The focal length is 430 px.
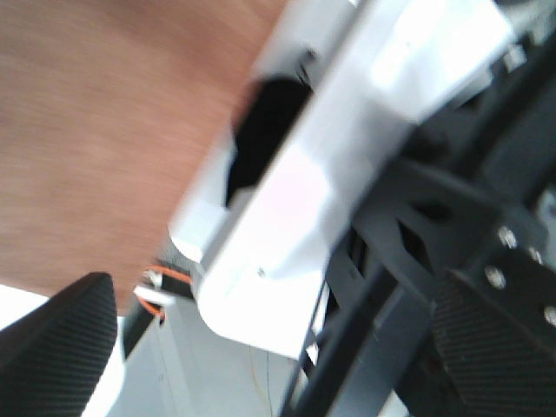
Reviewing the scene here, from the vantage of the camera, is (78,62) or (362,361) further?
(362,361)

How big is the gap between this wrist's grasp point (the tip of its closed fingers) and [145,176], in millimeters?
119

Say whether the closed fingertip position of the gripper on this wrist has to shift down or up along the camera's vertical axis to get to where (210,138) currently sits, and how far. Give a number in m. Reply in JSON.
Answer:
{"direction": "up", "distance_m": 0.058}

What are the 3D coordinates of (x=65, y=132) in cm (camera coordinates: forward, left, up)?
(18.8, 9.2, 2.5)

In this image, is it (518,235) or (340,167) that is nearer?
(518,235)

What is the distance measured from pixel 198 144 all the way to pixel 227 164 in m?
0.41

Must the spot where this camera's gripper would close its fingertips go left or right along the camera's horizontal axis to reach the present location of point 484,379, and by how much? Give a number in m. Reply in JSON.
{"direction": "right", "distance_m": 0.047}

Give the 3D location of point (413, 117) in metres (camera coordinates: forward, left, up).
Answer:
(0.496, -0.158, 0.083)

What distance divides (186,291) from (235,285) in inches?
22.36

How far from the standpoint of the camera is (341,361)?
38.1 centimetres

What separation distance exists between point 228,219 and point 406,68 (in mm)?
270

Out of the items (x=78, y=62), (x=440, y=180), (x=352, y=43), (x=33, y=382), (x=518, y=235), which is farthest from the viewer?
(x=352, y=43)

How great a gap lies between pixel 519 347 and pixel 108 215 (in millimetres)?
184

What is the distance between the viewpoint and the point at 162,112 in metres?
0.20

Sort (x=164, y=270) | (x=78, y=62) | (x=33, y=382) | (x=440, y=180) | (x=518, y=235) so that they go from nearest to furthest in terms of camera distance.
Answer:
(x=33, y=382), (x=78, y=62), (x=518, y=235), (x=440, y=180), (x=164, y=270)

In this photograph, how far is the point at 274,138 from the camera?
1.905ft

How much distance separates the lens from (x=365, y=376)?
379mm

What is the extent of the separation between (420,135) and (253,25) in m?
0.32

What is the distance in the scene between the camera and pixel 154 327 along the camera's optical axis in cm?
97.4

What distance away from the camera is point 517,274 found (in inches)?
10.60

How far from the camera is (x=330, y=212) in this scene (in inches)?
20.19

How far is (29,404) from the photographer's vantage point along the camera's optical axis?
79 millimetres

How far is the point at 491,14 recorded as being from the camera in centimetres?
47.2

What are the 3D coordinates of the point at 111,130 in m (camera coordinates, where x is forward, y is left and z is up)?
(0.197, 0.075, 0.027)

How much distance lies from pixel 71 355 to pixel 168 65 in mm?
138

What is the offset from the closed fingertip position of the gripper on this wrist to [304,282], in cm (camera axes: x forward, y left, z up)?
(41.6, -3.5, -8.5)

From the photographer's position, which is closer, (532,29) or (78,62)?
(78,62)
